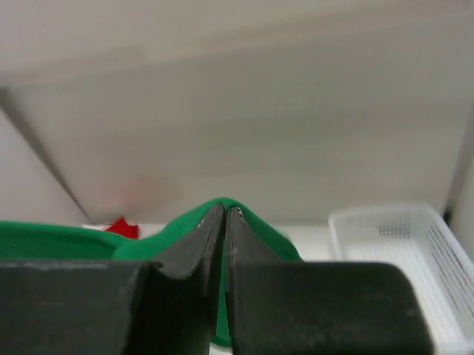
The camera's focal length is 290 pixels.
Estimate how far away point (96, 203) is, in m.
1.011
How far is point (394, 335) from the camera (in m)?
0.030
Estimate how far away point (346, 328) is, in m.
0.030
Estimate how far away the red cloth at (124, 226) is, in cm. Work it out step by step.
Actual size: about 9.7 cm
Edges: (113, 223), (139, 232)
Size in pixels = sqrt((139 - 113)^2 + (232 - 223)^2) = 28 px
Depth = focal length * actual size / size in pixels = 290 * 9.7 / 28 = 100.5 cm
